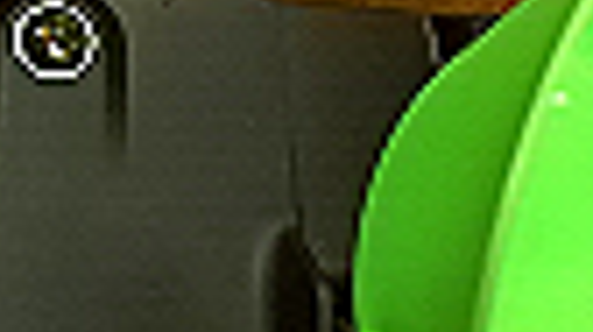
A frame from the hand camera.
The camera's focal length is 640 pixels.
I want to know how far the surface at (243, 229) is from the camera. I need it in millimeters. A rough figure will do.
Answer:
463
Looking at this photo, is the surface at (469, 215) or the surface at (236, 194) farther from where the picture was taken?
Answer:
surface at (236, 194)
Given the surface at (504, 314) and the surface at (412, 293), return the one closer to the camera.
Answer:
surface at (412, 293)
From this vantage point, how far off is the surface at (215, 151)? I need it in millimeters. A rough figure will do.
Answer:
468
What's the distance between the surface at (412, 293) and the surface at (243, 229)? I need it in millimeters. A rough figure will do.
Answer:
334
At what distance from the camera does the surface at (215, 257) appear? I need it in millimeters. A rough figure will do.
Answer:
453
